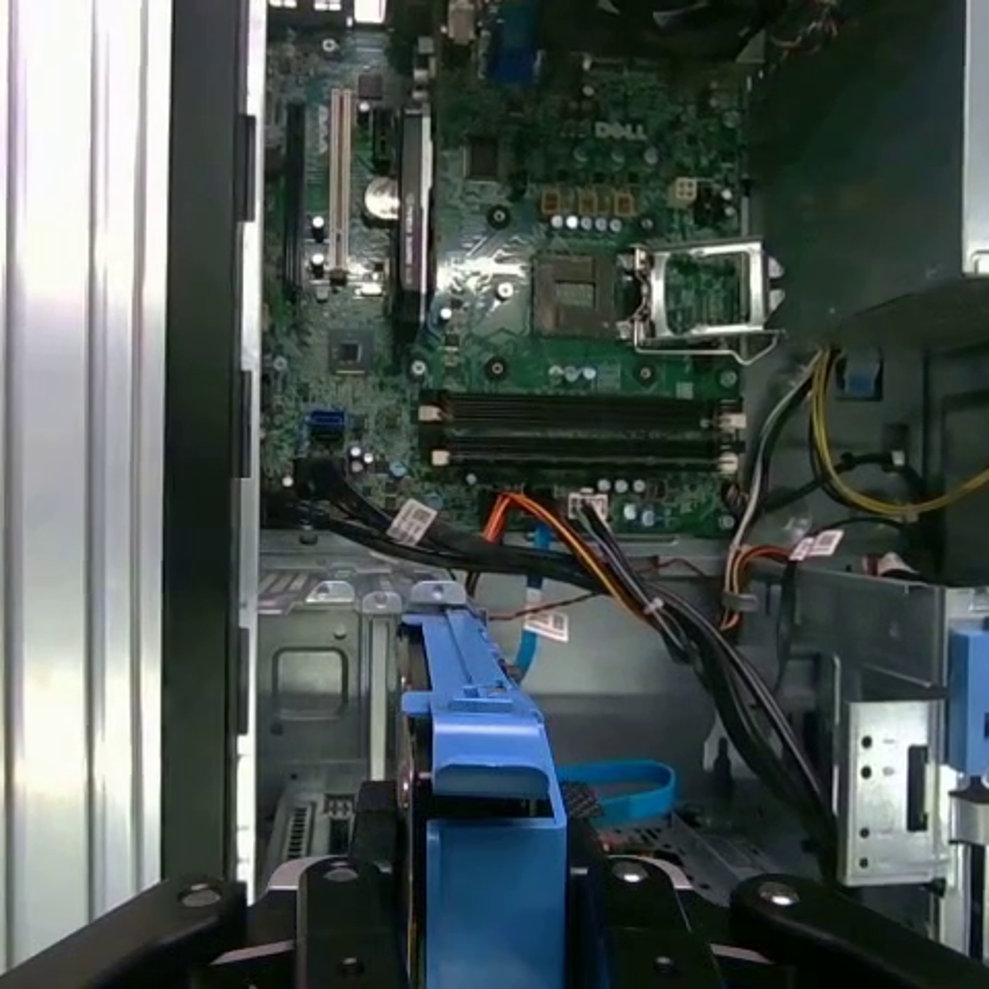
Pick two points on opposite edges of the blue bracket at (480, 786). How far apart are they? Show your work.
Actual size ≈ 1.8 cm
Edges: (432, 790), (555, 780)
Size in the image = √((555 - 432)² + (790 - 780)²) = 123 px
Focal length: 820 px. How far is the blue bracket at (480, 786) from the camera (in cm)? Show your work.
Depth = focal length · actual size / size in the image = 820 · 1.8 / 123 = 12.0 cm
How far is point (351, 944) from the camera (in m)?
0.090
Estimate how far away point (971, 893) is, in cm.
27.2
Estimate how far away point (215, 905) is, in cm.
10.3
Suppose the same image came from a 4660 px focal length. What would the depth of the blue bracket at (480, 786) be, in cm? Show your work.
Depth = focal length · actual size / size in the image = 4660 · 1.8 / 123 = 68.2 cm
